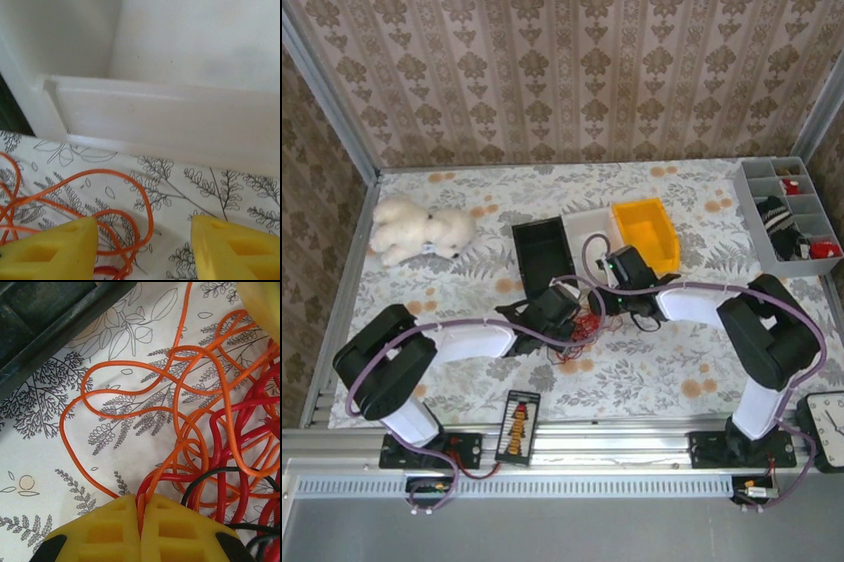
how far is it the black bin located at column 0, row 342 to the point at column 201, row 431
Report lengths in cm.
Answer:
8.9
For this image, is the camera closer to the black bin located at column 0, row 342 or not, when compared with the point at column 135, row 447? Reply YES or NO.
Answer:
YES.
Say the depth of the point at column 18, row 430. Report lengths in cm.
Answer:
11.5
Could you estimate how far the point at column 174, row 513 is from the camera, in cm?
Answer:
7.5
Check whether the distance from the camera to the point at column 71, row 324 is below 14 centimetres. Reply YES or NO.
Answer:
YES.
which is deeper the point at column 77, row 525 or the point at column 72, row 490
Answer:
point at column 72, row 490
